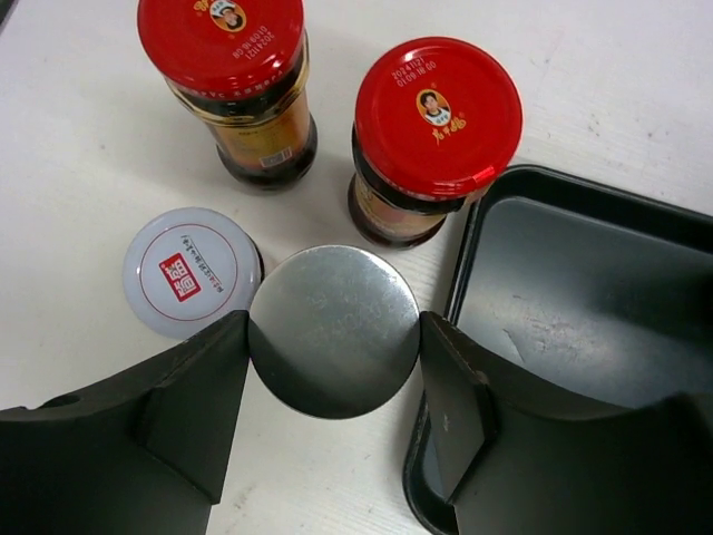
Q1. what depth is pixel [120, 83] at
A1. Its depth is about 30.6 cm.

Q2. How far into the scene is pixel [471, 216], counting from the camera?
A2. The camera is 27.6 cm from pixel [471, 216].

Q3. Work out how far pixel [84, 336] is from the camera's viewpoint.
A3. Depth: 28.3 cm.

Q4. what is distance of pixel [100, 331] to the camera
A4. About 28.4 cm.

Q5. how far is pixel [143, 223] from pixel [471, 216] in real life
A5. approx 21.9 cm

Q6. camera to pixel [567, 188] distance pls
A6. It's about 28.8 cm away.

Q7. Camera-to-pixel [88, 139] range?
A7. Maybe 30.0 cm.

